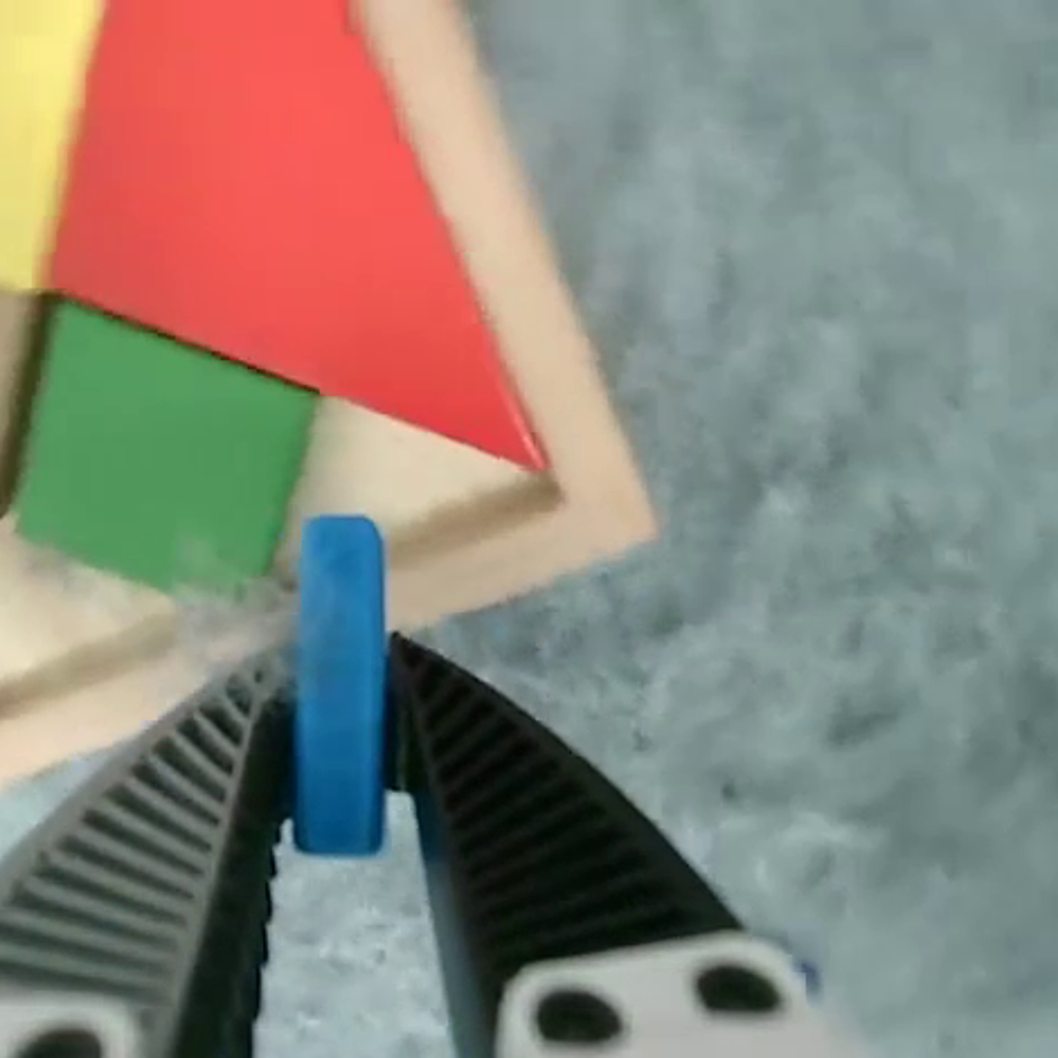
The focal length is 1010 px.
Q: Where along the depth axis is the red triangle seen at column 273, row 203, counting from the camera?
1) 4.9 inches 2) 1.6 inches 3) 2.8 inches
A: 1
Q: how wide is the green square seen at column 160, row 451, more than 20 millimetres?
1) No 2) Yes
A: 2
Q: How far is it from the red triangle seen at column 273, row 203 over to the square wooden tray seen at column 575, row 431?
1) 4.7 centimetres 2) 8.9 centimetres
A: 1
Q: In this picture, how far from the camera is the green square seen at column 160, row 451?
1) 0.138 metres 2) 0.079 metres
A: 1
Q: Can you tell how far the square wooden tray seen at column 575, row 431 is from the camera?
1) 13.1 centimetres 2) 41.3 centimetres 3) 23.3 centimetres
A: 1
